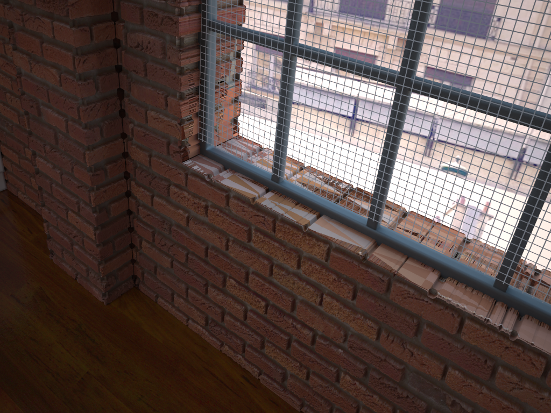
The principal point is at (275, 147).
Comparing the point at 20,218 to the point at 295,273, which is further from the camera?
the point at 20,218

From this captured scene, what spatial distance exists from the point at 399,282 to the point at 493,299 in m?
0.20

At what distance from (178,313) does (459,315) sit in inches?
43.0

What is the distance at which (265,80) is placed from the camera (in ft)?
17.3

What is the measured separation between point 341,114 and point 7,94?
3.50 metres

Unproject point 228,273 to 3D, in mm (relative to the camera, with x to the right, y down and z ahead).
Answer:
(-146, 398, 1482)

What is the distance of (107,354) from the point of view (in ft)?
5.33

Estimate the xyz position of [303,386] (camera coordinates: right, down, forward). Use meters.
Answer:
(0.09, 0.74, 1.45)

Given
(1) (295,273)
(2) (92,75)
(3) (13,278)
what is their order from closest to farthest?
1. (1) (295,273)
2. (2) (92,75)
3. (3) (13,278)

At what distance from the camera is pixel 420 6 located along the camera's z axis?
3.05 ft

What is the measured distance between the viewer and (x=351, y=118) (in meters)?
4.97

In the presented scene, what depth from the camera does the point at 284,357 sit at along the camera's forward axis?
4.77 ft

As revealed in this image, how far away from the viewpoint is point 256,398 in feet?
5.01

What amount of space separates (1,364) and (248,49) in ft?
13.5

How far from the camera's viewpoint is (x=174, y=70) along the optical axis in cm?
133

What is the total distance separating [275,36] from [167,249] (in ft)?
2.87

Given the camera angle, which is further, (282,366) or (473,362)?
(282,366)

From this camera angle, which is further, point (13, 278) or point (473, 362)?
point (13, 278)

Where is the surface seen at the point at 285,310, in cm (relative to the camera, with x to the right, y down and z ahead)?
(3, 48, 139)

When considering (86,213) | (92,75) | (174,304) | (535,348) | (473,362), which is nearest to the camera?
(535,348)

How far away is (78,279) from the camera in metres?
1.89

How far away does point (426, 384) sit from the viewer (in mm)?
1155

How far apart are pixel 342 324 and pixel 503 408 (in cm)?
41
